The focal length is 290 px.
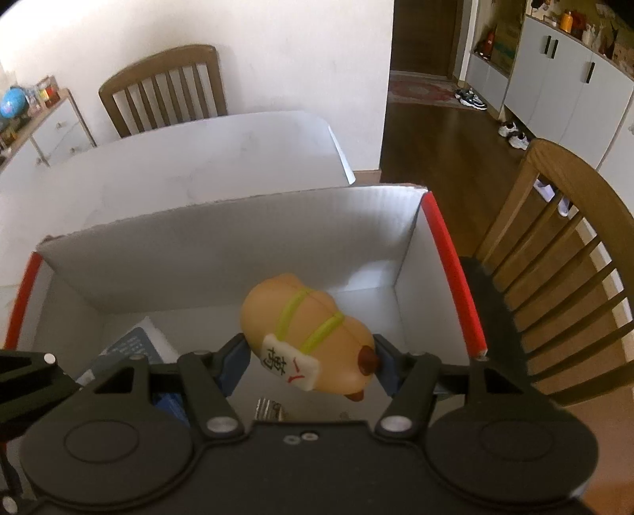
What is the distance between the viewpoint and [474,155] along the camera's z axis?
1.56m

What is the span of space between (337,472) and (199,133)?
461 mm

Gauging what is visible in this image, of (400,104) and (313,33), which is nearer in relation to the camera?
(313,33)

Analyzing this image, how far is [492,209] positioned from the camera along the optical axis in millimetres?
1317

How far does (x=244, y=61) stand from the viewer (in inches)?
32.67

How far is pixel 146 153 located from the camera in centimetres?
37.9

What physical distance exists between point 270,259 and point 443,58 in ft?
9.80

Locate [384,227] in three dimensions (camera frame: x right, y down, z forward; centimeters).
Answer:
(4.5, -2.7, 17.7)

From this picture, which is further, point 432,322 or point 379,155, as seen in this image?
point 379,155

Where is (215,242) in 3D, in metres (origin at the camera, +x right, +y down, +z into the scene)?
(-0.059, -0.018, 0.171)

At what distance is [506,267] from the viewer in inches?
21.23

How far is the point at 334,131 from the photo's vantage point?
1.14 m

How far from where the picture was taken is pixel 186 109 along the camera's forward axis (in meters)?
0.93

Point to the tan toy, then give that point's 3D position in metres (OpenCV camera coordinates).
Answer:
(309, 337), at (-0.001, 0.026, 0.114)

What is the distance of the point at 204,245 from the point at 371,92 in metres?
1.09

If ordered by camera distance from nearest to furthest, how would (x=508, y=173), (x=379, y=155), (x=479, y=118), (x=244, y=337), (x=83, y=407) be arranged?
(x=83, y=407) < (x=244, y=337) < (x=379, y=155) < (x=508, y=173) < (x=479, y=118)

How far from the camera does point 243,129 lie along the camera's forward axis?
1.262 feet
